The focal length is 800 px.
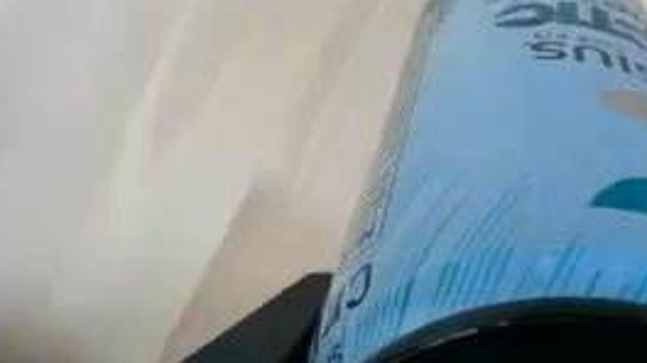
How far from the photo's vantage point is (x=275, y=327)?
0.09 metres

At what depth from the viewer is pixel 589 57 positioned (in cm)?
10.1

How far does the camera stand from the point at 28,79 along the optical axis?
0.28m

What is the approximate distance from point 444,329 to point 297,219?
232mm

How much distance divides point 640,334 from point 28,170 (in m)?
0.26

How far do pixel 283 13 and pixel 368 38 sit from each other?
3.0 centimetres

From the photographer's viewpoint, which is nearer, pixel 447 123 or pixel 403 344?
pixel 403 344

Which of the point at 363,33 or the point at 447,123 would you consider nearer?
the point at 447,123

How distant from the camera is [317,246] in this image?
0.30 meters

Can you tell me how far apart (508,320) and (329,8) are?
22.1 centimetres

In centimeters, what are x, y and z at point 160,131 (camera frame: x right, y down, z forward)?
(-5.5, -1.8, 28.7)

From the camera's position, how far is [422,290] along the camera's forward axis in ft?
0.23

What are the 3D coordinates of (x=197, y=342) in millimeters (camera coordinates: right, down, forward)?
(-46, 61, 313)

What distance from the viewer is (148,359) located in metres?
0.32

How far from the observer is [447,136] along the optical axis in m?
0.10

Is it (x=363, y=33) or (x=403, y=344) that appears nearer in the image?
(x=403, y=344)

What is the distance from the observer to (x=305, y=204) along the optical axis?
29.5cm

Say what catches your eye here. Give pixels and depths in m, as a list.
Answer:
- pale blue can [550,185]: 0.077 m
